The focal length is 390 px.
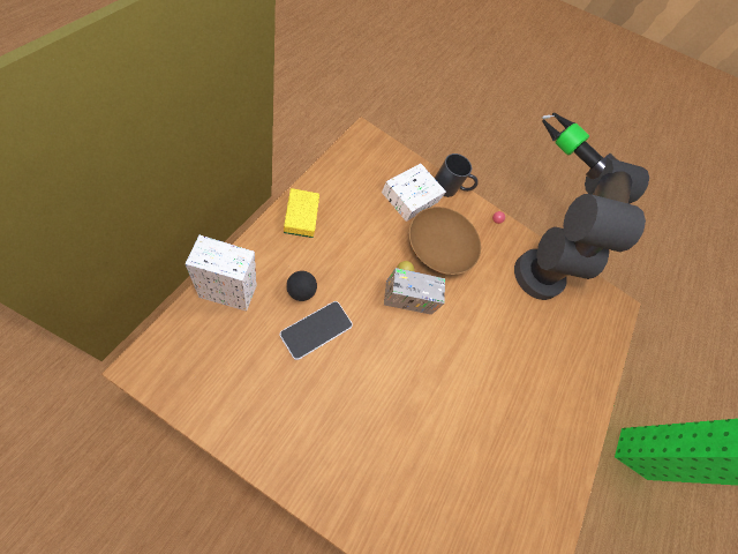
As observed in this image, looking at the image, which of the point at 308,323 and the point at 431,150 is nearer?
the point at 308,323

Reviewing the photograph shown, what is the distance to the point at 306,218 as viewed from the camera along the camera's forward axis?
93.0cm

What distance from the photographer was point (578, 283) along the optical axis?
3.565ft

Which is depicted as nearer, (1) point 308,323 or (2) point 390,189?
(1) point 308,323

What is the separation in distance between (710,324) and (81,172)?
280.3cm

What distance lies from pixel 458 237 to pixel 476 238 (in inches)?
1.95

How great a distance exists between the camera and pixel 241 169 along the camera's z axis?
1415 millimetres

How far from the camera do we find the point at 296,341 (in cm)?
83.2

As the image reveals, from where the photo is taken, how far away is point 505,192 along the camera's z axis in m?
2.161

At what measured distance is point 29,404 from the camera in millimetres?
1274

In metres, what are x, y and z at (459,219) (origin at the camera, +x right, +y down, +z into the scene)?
(0.239, -0.151, 1.036)

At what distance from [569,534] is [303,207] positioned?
909mm

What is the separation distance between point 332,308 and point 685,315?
215.2 cm

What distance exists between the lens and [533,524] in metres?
0.800

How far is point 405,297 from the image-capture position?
2.841ft

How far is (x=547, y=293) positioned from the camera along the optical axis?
1.003m

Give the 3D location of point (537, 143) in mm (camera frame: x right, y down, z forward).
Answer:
(1029, -811, 2392)

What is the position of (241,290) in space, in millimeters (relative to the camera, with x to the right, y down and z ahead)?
(-239, 25, 738)

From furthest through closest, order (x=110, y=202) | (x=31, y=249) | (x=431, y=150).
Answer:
(x=431, y=150)
(x=110, y=202)
(x=31, y=249)

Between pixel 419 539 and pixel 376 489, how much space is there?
0.117 m

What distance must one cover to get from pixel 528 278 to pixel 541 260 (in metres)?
0.070

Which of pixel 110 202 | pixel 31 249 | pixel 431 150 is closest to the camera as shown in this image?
pixel 31 249
